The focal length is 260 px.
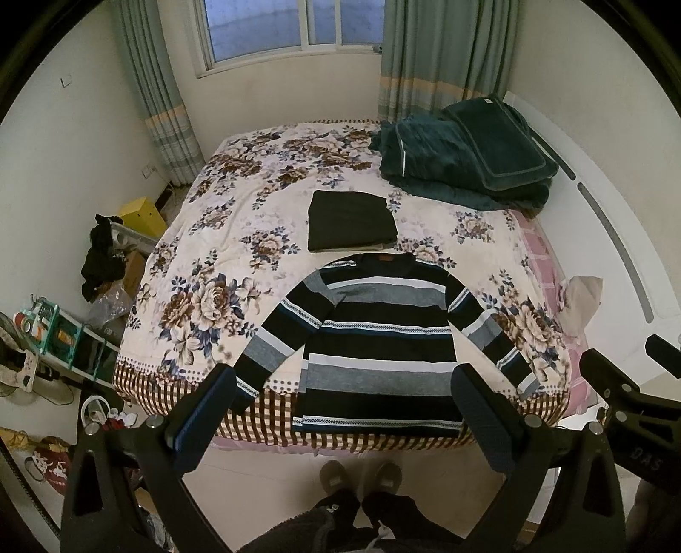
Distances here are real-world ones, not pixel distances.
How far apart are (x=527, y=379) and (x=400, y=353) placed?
43.4 centimetres

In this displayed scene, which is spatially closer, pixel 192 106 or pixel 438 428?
pixel 438 428

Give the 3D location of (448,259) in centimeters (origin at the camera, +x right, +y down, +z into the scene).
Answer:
(37.6, -10.2, 88.2)

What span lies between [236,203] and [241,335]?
61.5 cm

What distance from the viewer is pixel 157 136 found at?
1445 mm

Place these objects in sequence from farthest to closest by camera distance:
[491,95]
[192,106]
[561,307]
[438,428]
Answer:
[192,106]
[491,95]
[561,307]
[438,428]

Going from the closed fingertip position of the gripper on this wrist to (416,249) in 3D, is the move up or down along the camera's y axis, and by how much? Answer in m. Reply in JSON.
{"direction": "up", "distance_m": 0.173}

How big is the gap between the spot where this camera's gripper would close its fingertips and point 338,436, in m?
0.594

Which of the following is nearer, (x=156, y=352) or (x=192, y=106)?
(x=156, y=352)

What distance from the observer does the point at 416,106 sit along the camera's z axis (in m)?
1.434

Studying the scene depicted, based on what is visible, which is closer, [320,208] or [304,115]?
[320,208]

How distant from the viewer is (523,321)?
2.444ft

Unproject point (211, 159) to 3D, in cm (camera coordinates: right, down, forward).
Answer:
(-80.0, -78.1, 130.2)

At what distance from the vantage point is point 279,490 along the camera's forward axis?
1021mm

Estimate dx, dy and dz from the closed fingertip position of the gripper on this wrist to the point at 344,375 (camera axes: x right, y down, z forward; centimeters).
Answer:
(0.2, 20.0, 54.6)

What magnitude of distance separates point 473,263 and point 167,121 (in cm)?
220.4

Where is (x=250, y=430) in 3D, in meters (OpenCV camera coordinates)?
(-0.254, 0.390, 0.612)

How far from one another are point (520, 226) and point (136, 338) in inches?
65.39

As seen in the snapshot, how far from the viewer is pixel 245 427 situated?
0.611 m

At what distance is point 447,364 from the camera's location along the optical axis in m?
0.692

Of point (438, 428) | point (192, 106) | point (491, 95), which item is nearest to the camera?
point (438, 428)

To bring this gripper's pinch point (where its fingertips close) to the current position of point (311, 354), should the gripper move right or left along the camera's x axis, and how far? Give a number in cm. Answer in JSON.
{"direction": "left", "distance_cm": 8.8}

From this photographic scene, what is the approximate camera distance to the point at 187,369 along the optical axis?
2.209 ft

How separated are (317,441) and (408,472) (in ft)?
2.905

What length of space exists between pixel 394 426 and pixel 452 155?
106.0 cm

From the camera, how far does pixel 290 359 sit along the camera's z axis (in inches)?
27.56

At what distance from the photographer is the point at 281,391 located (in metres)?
0.650
